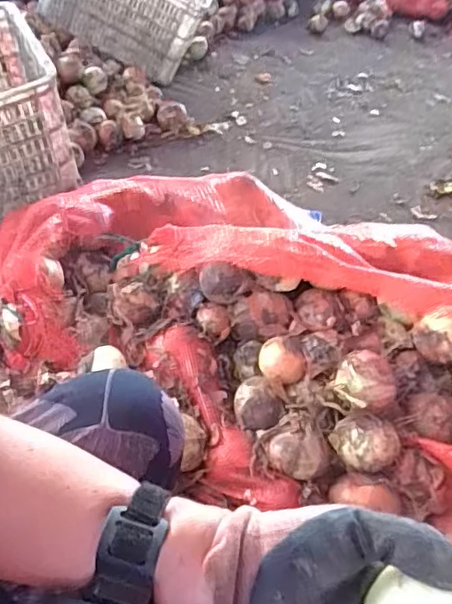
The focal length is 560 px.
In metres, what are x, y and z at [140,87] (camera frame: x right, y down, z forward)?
(-0.263, -0.617, 1.648)

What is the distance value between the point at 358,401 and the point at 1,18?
1.000 m

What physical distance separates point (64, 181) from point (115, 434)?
0.847 meters

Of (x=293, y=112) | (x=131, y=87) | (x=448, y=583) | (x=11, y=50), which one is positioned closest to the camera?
(x=448, y=583)

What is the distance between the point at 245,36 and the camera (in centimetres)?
218.6

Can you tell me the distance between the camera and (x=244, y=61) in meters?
2.047

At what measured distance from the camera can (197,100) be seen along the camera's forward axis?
1.859m

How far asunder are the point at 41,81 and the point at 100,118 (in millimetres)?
571

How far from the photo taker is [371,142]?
183.0cm

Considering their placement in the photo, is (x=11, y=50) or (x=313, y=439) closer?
(x=313, y=439)

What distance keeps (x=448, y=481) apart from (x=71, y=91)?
1.280 meters

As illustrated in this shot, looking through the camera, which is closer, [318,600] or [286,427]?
[318,600]

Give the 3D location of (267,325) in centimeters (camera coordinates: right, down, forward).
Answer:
(5.5, 3.8, 88.0)

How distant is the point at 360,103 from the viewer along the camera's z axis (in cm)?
198.9

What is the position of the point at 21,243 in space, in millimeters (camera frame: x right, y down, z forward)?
(-345, -96, 900)

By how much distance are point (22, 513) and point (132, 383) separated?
0.137 m

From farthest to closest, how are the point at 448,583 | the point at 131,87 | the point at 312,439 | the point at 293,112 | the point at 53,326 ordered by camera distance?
1. the point at 293,112
2. the point at 131,87
3. the point at 53,326
4. the point at 312,439
5. the point at 448,583

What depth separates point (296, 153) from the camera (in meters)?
1.701

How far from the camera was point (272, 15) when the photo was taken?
229.9 cm

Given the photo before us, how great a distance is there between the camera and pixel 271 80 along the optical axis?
2019 millimetres

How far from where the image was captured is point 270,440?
0.783m

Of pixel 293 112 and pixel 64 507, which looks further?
pixel 293 112

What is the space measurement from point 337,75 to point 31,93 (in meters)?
1.422
